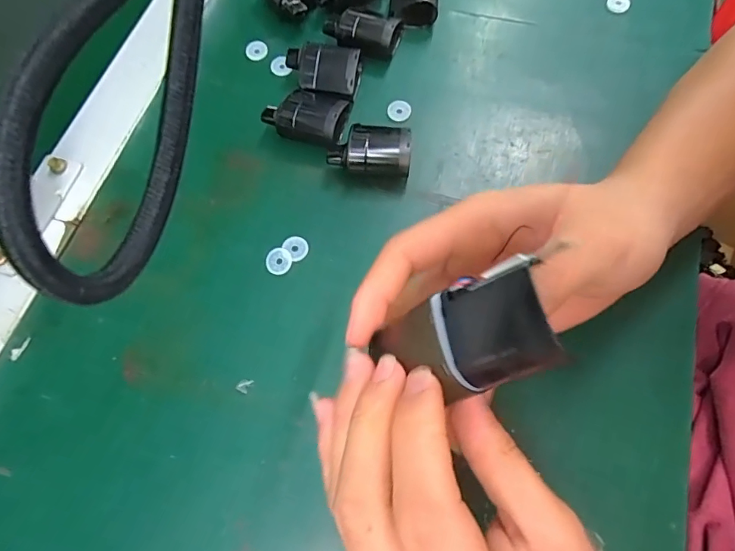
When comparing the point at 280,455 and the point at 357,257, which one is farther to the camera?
the point at 357,257

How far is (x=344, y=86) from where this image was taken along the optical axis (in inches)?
12.88

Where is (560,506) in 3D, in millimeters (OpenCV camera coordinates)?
(69, 83, 162)

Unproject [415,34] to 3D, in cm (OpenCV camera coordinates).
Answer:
(3.8, -18.9, 35.7)

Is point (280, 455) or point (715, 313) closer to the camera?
point (280, 455)

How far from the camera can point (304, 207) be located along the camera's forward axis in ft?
0.994

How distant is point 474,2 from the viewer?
372 mm

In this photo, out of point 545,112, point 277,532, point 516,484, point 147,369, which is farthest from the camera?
point 545,112

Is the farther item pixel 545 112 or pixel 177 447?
pixel 545 112

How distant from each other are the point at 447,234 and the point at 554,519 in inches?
4.40

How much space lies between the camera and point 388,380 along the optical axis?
0.524 feet

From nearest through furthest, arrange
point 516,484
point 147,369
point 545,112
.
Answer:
point 516,484
point 147,369
point 545,112

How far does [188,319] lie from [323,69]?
0.652ft

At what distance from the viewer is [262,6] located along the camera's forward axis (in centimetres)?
37.0

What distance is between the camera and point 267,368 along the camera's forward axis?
0.267 metres

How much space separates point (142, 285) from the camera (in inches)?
11.07

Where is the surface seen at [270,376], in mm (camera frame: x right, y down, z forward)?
(-57, 59, 265)

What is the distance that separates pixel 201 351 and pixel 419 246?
0.155 metres

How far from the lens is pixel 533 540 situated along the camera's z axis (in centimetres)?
15.1

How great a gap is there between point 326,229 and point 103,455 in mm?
183

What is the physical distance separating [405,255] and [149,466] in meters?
0.187

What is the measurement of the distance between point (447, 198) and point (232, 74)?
20.3cm

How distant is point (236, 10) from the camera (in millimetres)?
376
